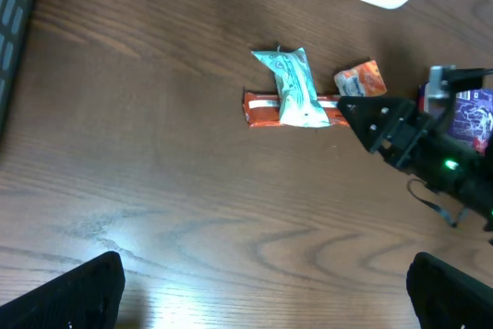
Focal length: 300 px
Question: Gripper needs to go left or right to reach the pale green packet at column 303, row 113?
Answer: Going by the photo, right.

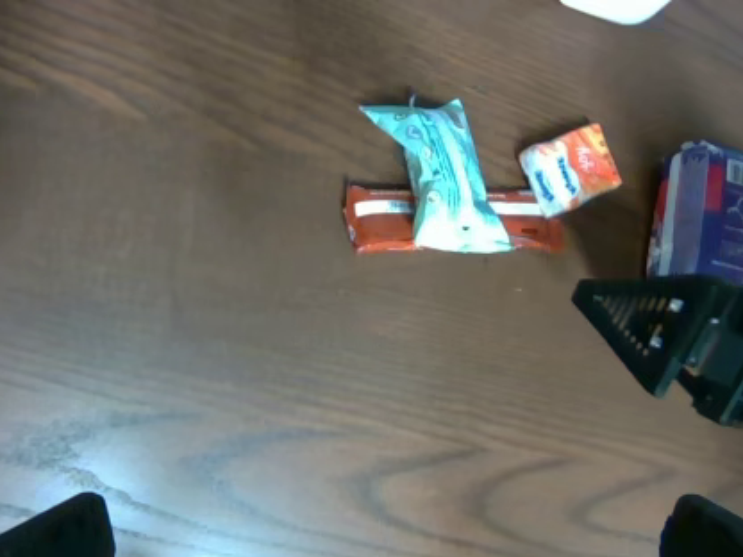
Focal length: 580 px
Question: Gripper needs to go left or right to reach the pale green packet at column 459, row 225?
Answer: Going by the photo, right.

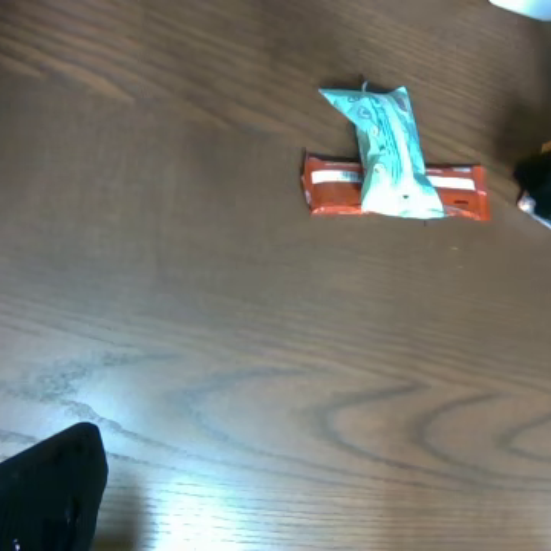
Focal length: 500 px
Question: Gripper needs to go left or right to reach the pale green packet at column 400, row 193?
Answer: Going by the photo, right.

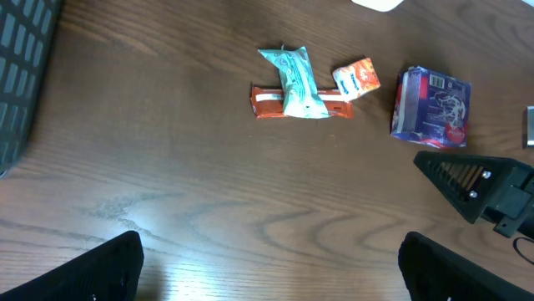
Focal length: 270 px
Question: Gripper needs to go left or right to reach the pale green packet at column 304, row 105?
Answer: Going by the photo, right.

